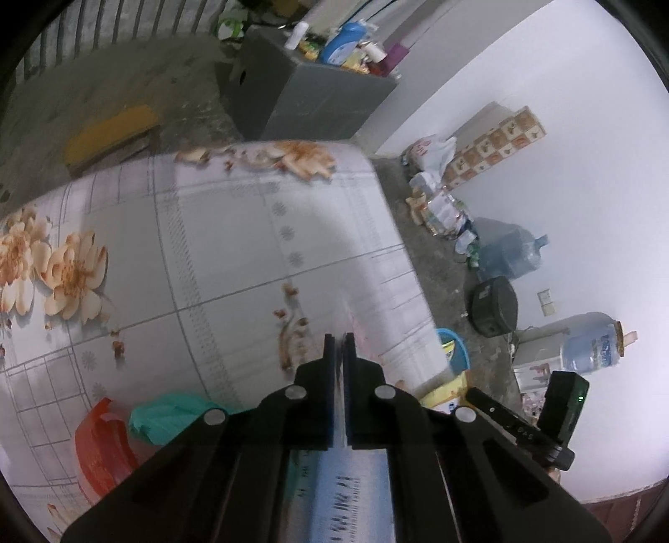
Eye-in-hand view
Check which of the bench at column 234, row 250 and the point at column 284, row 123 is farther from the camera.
point at column 284, row 123
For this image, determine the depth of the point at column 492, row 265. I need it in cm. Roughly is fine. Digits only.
126
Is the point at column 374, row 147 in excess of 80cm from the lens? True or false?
true
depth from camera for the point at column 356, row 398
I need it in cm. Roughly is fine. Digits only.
8
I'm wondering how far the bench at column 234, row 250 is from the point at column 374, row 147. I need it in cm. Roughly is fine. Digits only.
122
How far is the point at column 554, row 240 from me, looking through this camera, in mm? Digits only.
1082
